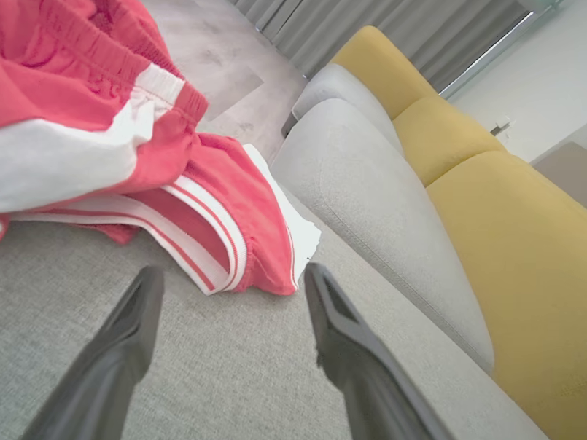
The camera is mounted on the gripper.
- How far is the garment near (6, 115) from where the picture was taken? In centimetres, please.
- 10.7 cm
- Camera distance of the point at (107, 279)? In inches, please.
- 6.7 in
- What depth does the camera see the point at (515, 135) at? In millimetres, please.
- 2122 mm
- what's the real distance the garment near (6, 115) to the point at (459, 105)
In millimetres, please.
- 3292 mm
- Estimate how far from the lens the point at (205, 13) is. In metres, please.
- 2.370 m
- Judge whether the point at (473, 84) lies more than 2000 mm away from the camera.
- yes
